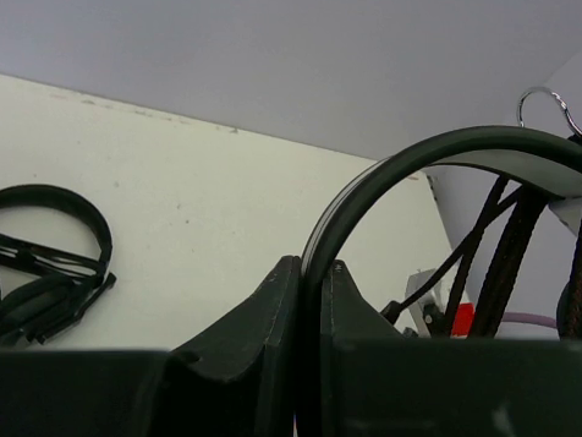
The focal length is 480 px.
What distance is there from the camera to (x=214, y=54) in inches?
28.12

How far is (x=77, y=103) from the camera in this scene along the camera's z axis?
726 millimetres

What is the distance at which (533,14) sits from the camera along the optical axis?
719 millimetres

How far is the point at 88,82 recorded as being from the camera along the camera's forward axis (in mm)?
730

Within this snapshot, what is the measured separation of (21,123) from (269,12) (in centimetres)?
36.8

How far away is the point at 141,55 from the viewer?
70.2 cm

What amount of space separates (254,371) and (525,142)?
11.3 centimetres

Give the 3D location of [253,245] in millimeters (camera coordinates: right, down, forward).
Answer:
(-55, 40, 729)

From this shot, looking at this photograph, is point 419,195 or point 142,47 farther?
point 419,195

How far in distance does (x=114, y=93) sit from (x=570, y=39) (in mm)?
756

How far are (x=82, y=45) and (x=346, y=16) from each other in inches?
14.65

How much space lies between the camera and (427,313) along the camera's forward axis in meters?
0.34

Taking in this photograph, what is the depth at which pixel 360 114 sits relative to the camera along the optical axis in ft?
2.83

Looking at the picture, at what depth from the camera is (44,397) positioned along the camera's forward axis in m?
0.04

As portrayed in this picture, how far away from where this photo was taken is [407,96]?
0.84 metres

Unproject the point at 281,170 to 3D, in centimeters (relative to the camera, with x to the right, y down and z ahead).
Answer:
(-1.5, -8.3, 84.2)

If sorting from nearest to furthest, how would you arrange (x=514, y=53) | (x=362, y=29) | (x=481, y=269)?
(x=362, y=29) < (x=514, y=53) < (x=481, y=269)

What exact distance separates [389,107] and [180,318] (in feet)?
1.69

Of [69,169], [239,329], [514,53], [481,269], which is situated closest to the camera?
[239,329]

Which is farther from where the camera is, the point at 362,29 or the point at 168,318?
the point at 362,29

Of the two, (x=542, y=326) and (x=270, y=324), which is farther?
(x=542, y=326)

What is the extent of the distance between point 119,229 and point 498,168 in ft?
1.89

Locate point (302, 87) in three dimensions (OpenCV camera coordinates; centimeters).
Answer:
(2.0, -21.6, 79.1)
